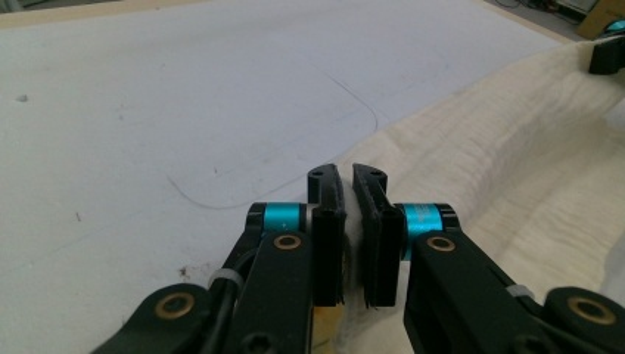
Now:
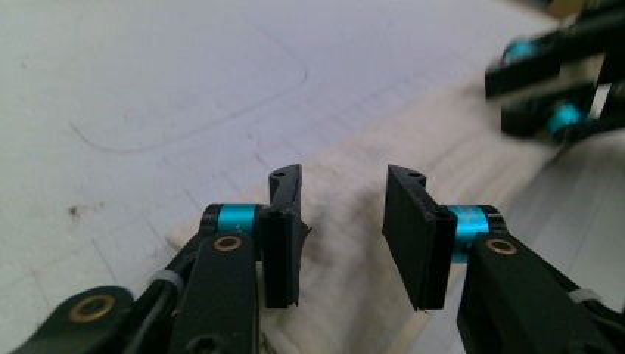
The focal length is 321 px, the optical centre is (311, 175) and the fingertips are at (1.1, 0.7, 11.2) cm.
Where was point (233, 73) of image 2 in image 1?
[308, 122]
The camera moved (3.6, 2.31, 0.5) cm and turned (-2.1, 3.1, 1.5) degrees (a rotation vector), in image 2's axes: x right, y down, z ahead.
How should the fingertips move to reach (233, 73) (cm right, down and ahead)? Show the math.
In image 1: (308, 122)
Lens distortion: small
With the camera's turn undone = (308, 122) rotated by (2.1, -3.1, -1.5) degrees = (289, 110)
Parallax in x = 289 - 233 = 56 px
Pixels from centre = 289 - 311 = -22 px
Depth = (focal length × move right - pixels from centre × move ahead) / parallax = (321 × 3.6 - (-22) × 0.5) / 56 = (1155.6 - (-11)) / 56 = 1166.6 / 56 = 20.8 cm
Right of the camera = (x - centre x) × depth / focal length = (233 - 311) × 20.8 / 321 = -5.1 cm
Down from the camera = (y - centre y) × depth / focal length = (73 - 175) × 20.8 / 321 = -6.6 cm
From the fingertips = (right, down, depth) - fingertips = (-5.1, -6.6, 20.8) - (1.1, 0.7, 11.2) = (-6.2, -7.3, 9.6) cm
Would closing now pinch that exact spot? no
